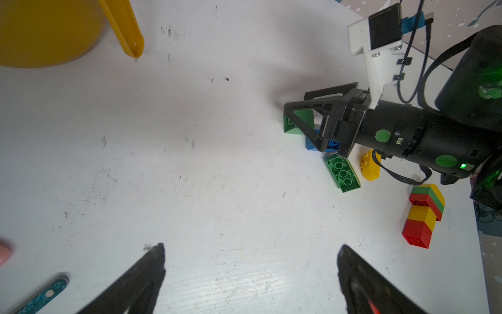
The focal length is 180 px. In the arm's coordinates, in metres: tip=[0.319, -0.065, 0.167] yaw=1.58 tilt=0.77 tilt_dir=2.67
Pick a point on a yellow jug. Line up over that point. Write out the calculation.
Yellow jug: pixel (49, 31)
Where the gripper would land: (203, 216)
Gap right in the picture ≈ -0.150 m
Gap up in the picture ≈ 0.160 m
Picture right, in the arm's axes = (cos(yaw), sin(yaw)) = (cos(1.58), sin(1.58)) = (-0.009, 1.000)
Picture up, in the arm's axes = (-sin(yaw), cos(yaw)) = (-1.000, -0.009)
Move = gap right × picture right + gap up × picture up = -0.150 × (-0.009, 1.000) + 0.160 × (-1.000, -0.009) = (-0.159, -0.151) m
New position = tip + move = (0.319, -0.065) + (-0.159, -0.151) = (0.160, -0.216) m
Length of the move = √((-0.159)² + (-0.151)²) = 0.219 m
Lined up already (within 0.02 m)? 0.219 ≥ 0.02, so no
